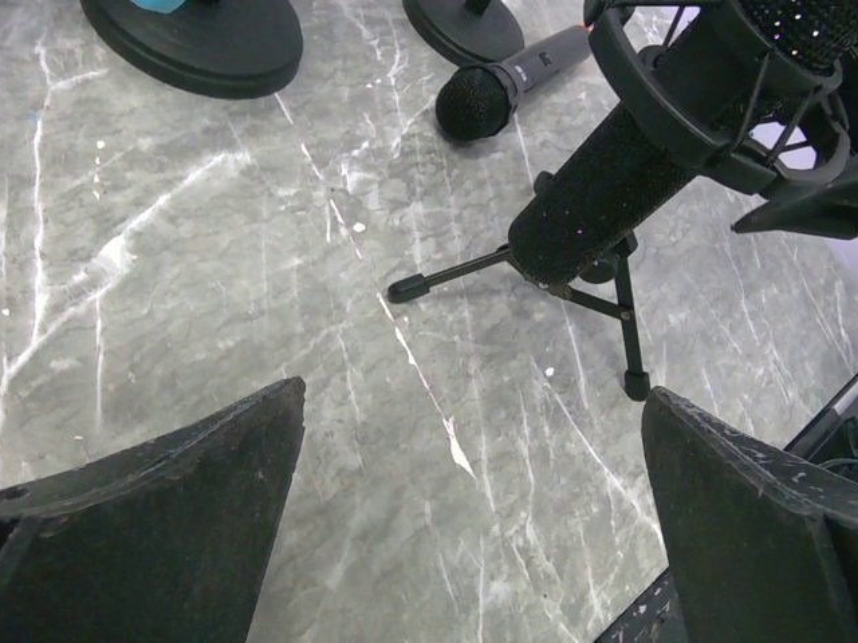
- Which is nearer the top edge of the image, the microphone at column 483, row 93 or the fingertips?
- the microphone at column 483, row 93
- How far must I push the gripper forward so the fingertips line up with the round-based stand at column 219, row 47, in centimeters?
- 23.7 cm
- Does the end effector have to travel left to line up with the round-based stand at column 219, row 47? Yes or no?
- yes
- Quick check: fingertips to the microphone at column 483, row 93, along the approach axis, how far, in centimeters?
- 27.6 cm
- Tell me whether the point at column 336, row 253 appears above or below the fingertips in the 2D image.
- above
